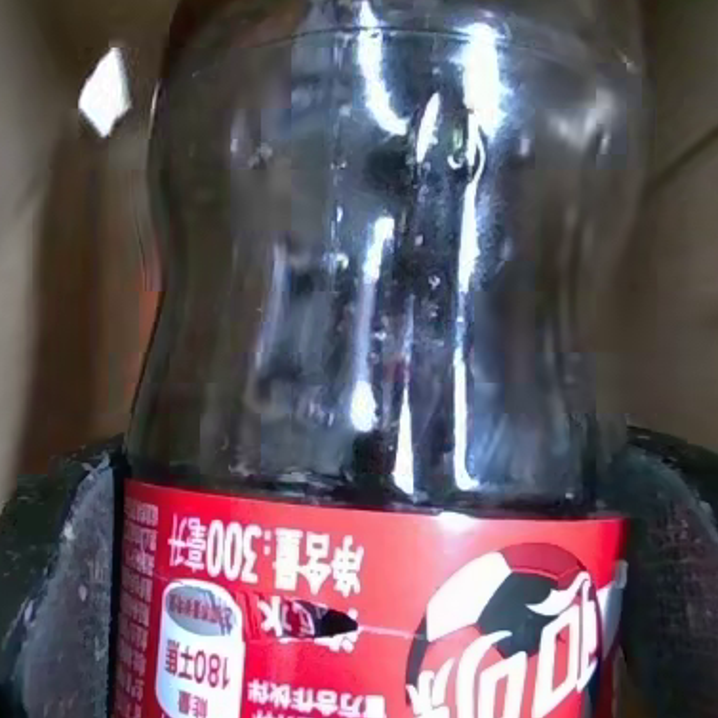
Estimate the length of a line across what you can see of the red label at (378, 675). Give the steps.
Real size ≈ 5.0 cm
Edge pixels: (118, 657), (610, 691)
Size in the image = √((610 - 118)² + (691 - 657)²) = 493 px
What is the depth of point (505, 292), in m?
0.07
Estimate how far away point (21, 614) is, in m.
0.06
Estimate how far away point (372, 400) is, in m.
0.07
